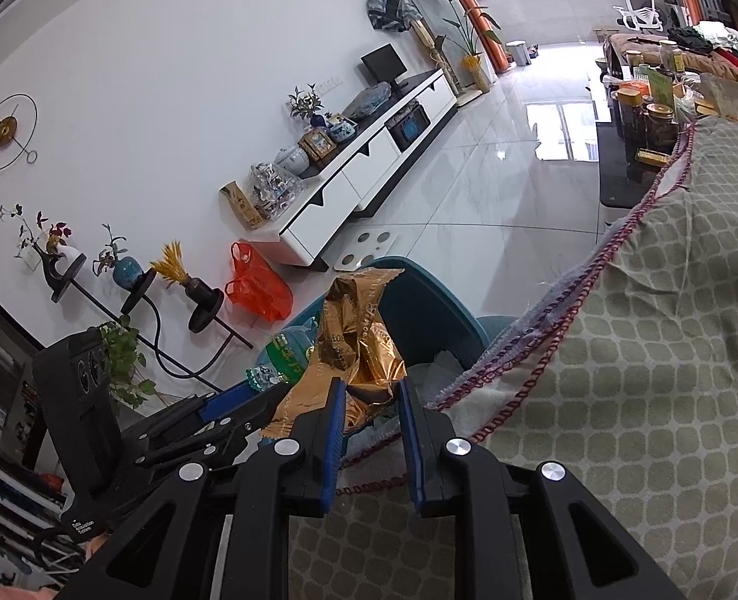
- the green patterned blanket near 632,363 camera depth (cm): 7.6
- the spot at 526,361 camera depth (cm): 10.2
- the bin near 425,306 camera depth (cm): 27.3
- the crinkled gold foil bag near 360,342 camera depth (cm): 13.7
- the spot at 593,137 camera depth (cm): 119.2
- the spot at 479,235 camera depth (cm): 120.2
